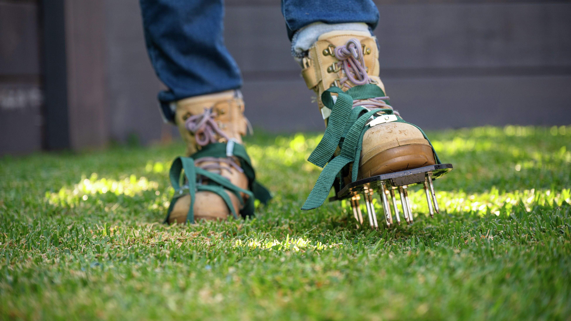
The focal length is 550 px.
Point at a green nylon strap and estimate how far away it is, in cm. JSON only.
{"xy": [345, 138], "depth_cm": 64.8}
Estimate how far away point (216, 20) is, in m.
0.857
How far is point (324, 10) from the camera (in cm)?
68.8
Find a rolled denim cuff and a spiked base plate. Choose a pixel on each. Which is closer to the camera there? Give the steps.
Rolled denim cuff: pixel (314, 33), depth ~ 69.8 cm
Spiked base plate: pixel (394, 179), depth ~ 59.4 cm
Depths: 59.4 < 69.8
Answer: spiked base plate
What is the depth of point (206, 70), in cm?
84.1
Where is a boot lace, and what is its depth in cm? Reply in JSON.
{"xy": [357, 73], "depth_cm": 68.6}
